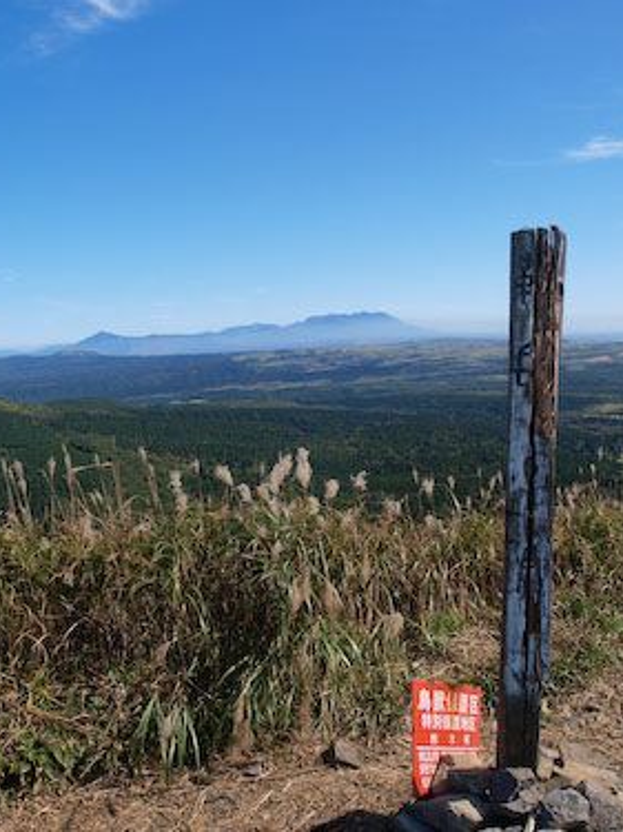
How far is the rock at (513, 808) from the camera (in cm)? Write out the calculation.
Opposite edges: (489, 816), (538, 804)
True size ≈ 21.5 cm
Apparent size = √((538 − 489)² + (816 − 804)²) = 50 px
Focal length ≈ 610 px
Distance = focal length × true size ÷ apparent size = 610 × 21.5 ÷ 50 = 262.3 cm
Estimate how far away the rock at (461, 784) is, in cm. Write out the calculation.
Opposite edges: (433, 780), (489, 783)
True size ≈ 26.9 cm
Apparent size = √((489 − 433)² + (783 − 780)²) = 56 px
Distance = focal length × true size ÷ apparent size = 610 × 26.9 ÷ 56 = 293.0 cm
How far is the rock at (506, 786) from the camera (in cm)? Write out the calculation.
Opposite edges: (504, 768), (504, 802)
True size ≈ 15.1 cm
Apparent size = 802 − 768 = 34 px
Distance = focal length × true size ÷ apparent size = 610 × 15.1 ÷ 34 = 270.9 cm
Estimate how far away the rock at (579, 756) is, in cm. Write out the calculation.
Opposite edges: (558, 751), (603, 758)
True size ≈ 25.2 cm
Apparent size = √((603 − 558)² + (758 − 751)²) = 46 px
Distance = focal length × true size ÷ apparent size = 610 × 25.2 ÷ 46 = 334.2 cm
